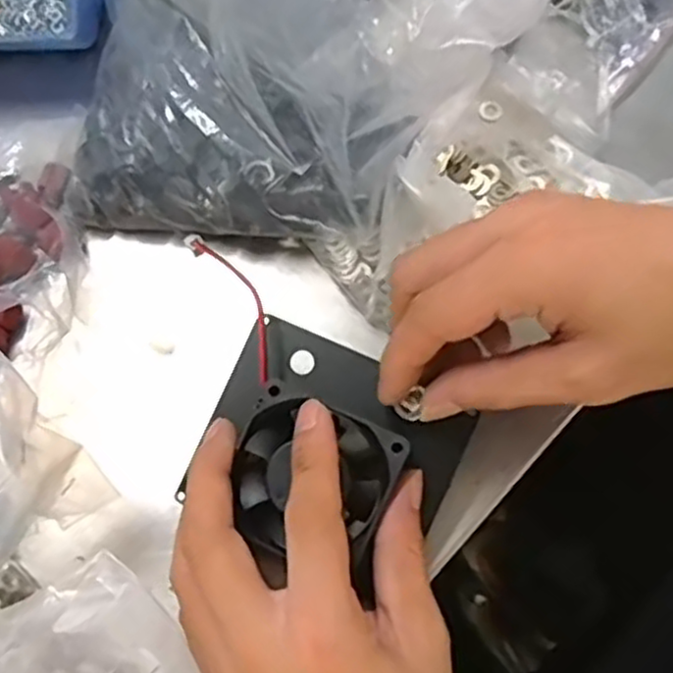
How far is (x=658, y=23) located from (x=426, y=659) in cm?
32.2

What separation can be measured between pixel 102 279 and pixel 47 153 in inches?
2.71

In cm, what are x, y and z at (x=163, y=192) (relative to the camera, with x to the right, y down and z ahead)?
(-8.1, -6.6, 33.5)

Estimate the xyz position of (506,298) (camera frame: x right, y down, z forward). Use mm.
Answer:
(52, -11, 238)

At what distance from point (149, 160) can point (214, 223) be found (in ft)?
0.134

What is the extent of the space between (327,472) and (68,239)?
170mm

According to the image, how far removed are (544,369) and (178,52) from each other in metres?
0.217

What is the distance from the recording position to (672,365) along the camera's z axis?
24.7cm

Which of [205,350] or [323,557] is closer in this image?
[323,557]

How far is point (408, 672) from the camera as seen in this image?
247 millimetres

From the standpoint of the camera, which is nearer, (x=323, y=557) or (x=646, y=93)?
(x=323, y=557)

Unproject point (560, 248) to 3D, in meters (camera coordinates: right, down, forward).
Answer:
(0.066, -0.026, 0.231)

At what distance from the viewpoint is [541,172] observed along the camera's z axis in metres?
0.363

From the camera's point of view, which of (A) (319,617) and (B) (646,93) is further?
(B) (646,93)

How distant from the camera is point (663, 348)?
24.2cm

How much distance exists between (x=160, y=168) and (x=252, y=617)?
0.652 ft

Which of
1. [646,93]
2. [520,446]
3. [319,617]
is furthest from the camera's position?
[646,93]

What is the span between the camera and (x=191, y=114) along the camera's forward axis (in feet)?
1.079

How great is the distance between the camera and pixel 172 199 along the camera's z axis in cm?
33.7

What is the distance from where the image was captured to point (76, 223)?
34.9 cm

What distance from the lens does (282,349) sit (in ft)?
1.018

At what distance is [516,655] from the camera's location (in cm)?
94.6

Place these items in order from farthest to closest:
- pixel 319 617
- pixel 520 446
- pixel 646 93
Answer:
pixel 646 93 > pixel 520 446 > pixel 319 617
